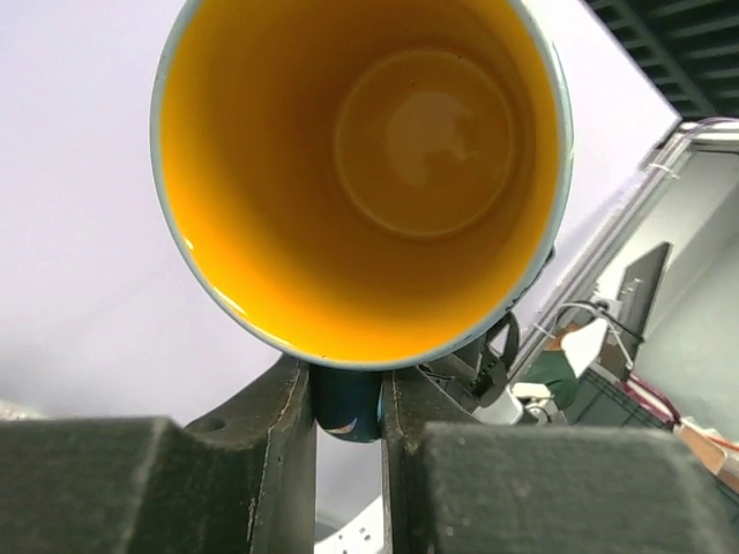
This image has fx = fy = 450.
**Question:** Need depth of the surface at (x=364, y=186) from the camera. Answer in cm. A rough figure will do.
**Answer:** 16 cm

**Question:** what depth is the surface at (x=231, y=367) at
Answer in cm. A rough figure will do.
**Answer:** 73 cm

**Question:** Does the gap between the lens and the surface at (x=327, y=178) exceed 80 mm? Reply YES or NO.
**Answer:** YES

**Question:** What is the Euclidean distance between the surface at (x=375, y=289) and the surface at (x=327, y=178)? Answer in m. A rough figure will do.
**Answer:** 0.05 m

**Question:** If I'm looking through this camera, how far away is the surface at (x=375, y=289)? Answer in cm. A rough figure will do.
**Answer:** 13 cm

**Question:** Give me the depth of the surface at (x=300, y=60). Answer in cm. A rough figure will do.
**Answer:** 13 cm

